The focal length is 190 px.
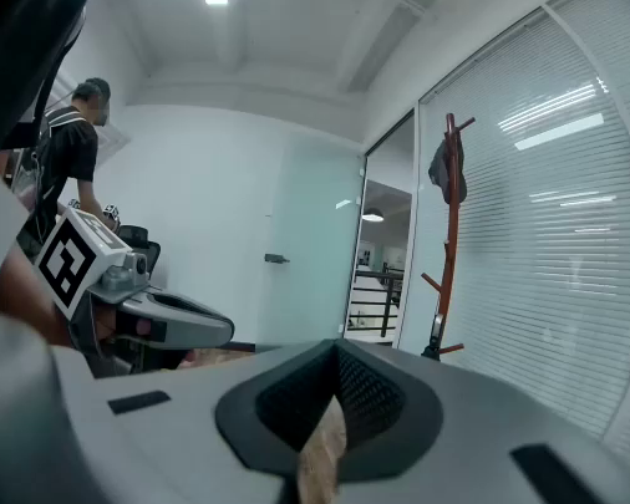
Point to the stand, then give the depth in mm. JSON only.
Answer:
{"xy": [452, 234], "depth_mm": 486}

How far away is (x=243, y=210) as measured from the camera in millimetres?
1691

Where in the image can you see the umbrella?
(435, 339)

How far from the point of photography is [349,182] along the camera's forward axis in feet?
6.044

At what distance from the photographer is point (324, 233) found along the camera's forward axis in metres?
1.794

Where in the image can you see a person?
[71, 154]

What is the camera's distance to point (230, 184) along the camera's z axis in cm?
167.4

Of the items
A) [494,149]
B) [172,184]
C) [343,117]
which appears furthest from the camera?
[343,117]

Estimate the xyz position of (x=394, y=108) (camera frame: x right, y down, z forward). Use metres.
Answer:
(0.721, -1.361, 1.426)

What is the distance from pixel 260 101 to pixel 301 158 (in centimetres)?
85.6

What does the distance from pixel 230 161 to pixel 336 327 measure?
6.390 ft

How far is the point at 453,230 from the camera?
0.486 m

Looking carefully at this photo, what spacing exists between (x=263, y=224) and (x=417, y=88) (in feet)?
5.805

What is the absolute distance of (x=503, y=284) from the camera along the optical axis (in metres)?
0.487

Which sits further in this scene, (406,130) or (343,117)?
(343,117)

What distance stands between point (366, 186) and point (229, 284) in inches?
68.05

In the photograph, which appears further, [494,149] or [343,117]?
[343,117]

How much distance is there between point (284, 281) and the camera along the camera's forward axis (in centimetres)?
173.4

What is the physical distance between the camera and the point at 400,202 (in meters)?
2.413

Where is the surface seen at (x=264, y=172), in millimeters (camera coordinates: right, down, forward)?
(-494, -766, 1720)
